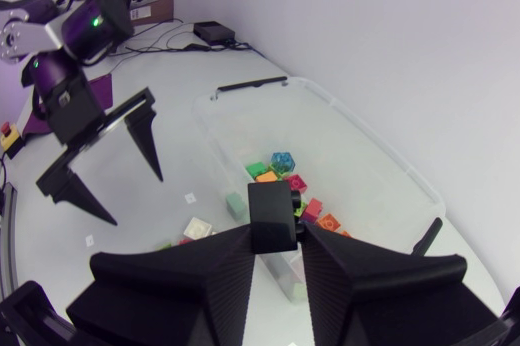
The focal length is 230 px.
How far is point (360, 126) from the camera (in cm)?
28.4
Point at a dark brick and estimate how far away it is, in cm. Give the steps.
Position in the image: (270, 216)
Endpoints: (272, 182), (278, 252)
Size in the image = √((278 - 272)² + (252 - 182)²) = 70 px
Actual size ≈ 3.4 cm
Distance = focal length · actual size / size in the image = 230 · 3.4 / 70 = 11.2 cm
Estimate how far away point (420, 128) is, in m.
0.46
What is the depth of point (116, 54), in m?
0.69
